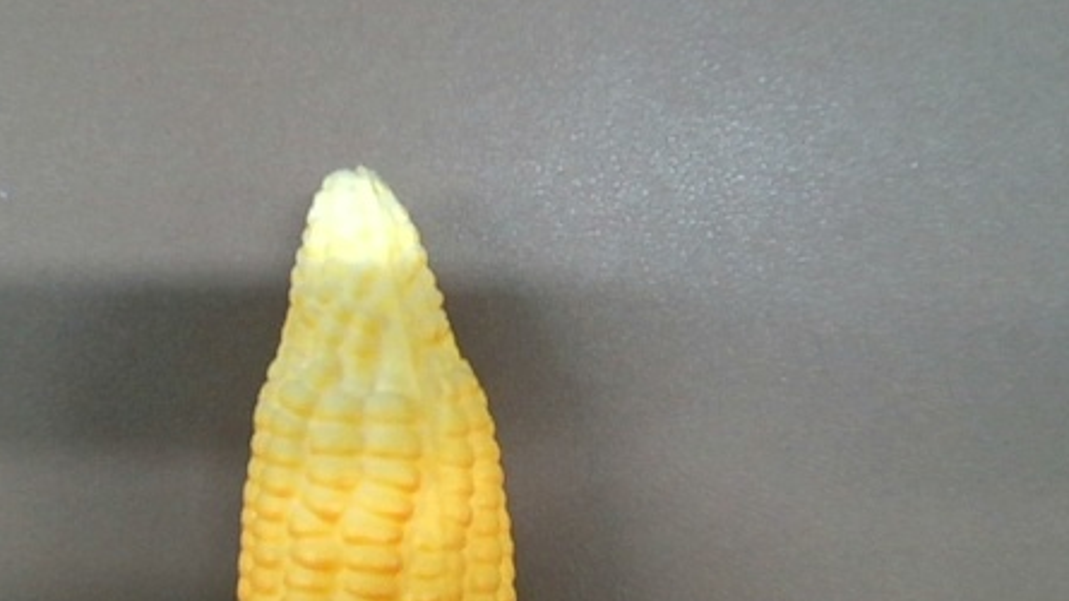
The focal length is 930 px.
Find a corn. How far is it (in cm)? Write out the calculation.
Position in the image: (378, 549)
Opposite edges: (242, 531), (511, 537)
Size in pixels = √((511 − 242)² + (537 − 531)²) = 269 px
True size ≈ 3.9 cm
Distance = focal length × true size / size in pixels = 930 × 3.9 / 269 = 13.5 cm
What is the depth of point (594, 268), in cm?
15.6
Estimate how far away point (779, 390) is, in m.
0.157
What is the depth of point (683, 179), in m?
0.155
